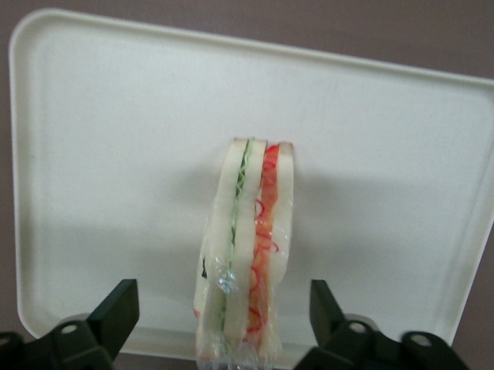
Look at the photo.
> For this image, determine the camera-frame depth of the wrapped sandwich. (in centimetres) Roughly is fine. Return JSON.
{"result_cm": 17}
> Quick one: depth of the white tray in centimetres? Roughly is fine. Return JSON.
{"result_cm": 23}
